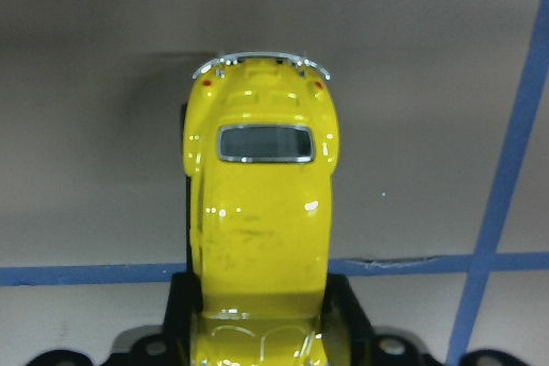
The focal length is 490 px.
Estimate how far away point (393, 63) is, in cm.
17.5
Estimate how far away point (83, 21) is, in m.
0.163
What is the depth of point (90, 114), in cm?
17.8
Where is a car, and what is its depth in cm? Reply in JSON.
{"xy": [260, 125], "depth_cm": 13.5}
